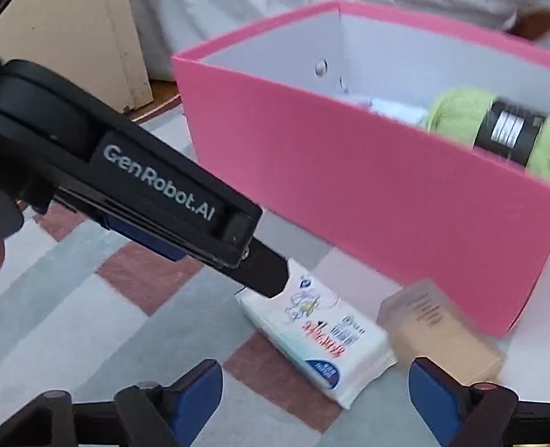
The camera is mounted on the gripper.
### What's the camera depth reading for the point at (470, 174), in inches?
~6.7 inches

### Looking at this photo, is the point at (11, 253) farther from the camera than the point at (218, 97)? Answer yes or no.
yes

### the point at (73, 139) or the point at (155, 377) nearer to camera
the point at (73, 139)

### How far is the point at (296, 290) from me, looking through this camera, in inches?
~9.2 inches

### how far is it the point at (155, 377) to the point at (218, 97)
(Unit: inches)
~7.3 inches

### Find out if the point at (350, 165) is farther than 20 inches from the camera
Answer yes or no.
no

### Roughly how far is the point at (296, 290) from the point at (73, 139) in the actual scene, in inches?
~6.5 inches

